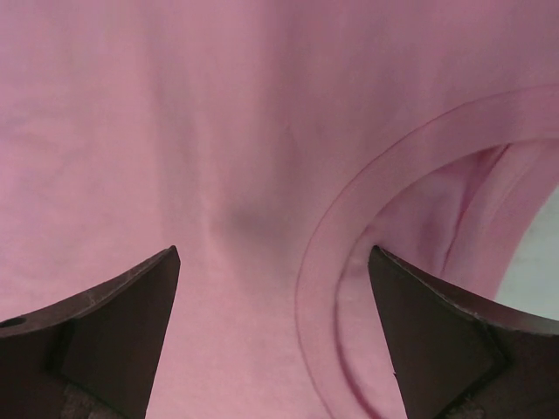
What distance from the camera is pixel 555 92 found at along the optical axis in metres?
0.119

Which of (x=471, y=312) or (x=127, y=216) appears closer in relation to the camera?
(x=471, y=312)

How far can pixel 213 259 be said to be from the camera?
0.177m

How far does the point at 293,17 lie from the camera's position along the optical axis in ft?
0.446

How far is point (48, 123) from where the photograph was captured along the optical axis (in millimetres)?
183

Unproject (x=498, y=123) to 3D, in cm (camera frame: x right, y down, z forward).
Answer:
(8.2, -3.2, 12.6)

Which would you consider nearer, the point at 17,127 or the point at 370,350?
the point at 370,350

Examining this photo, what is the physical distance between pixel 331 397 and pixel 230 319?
68 millimetres

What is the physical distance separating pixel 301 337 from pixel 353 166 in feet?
0.299

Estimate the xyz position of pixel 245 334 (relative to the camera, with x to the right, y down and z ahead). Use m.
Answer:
(-0.017, 0.067, 0.184)

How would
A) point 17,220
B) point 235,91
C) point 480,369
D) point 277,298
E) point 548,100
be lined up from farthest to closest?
point 17,220, point 277,298, point 235,91, point 548,100, point 480,369

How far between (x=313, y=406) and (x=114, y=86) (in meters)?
0.195

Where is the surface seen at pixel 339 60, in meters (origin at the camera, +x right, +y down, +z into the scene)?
(0.024, -0.060, 0.135)

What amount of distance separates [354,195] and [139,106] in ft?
0.365

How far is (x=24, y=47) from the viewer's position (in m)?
0.175

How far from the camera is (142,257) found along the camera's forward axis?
189 mm

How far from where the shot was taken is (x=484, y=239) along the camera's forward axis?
138mm

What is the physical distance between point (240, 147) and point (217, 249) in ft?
0.176

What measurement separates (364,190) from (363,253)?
0.095 feet

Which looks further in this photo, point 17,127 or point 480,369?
point 17,127

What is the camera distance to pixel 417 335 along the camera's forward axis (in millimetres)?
101

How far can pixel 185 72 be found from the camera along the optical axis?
15.4 cm

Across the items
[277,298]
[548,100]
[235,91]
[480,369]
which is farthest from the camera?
[277,298]
